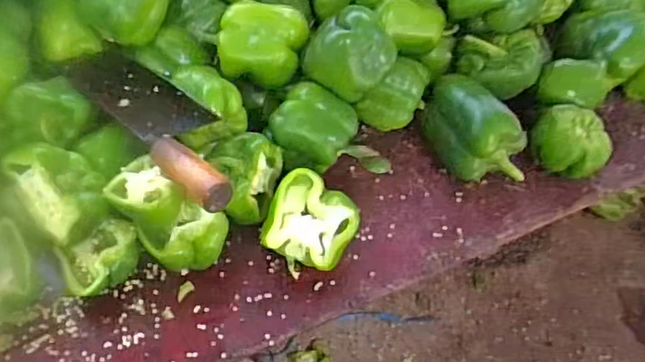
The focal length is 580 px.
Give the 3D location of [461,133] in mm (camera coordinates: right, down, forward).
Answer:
(148, -50, 681)

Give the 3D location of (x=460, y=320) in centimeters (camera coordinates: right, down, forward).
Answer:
(21.4, 22.6, 95.1)

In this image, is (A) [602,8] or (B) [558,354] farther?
(B) [558,354]

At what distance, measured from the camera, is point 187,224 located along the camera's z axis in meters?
0.551

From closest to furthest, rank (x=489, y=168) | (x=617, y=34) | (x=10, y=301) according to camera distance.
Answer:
(x=10, y=301), (x=489, y=168), (x=617, y=34)

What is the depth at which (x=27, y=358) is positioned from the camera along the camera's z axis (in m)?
0.494

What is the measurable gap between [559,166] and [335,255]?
0.994 ft

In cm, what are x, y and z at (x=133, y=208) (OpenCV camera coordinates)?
(-16.9, 2.4, 49.7)

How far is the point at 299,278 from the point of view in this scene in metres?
0.597

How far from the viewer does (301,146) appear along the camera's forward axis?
0.624 meters

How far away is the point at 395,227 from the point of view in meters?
0.657

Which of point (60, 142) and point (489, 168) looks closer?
point (60, 142)

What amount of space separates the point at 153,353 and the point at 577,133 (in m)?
0.530

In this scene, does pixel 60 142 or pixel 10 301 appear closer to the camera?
pixel 10 301

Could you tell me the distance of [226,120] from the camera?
2.014ft

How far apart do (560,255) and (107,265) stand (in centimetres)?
84.3

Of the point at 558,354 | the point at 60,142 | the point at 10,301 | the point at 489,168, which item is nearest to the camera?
the point at 10,301

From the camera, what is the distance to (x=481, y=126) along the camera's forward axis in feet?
2.212

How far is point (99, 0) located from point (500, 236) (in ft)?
1.619

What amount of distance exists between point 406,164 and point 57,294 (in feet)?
1.380

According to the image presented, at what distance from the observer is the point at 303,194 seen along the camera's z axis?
59.4cm

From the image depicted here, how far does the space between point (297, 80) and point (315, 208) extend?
0.500 ft

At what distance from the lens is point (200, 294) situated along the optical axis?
56.3 cm
